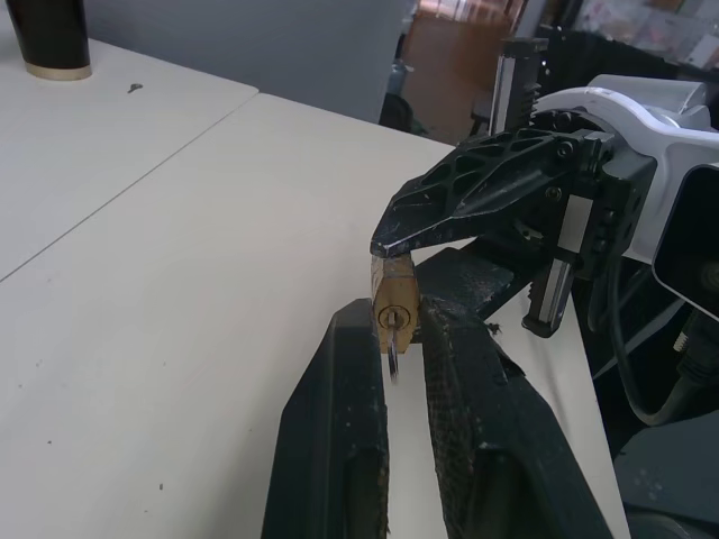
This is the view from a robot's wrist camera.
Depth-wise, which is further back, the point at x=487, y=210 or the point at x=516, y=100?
The point at x=516, y=100.
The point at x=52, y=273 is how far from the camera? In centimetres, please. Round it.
29 cm.
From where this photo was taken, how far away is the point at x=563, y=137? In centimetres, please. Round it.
13 cm.
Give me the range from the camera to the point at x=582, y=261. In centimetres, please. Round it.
14 cm.
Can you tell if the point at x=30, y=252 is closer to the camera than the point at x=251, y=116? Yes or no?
Yes.
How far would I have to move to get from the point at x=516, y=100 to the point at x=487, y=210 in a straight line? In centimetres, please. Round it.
6 cm.
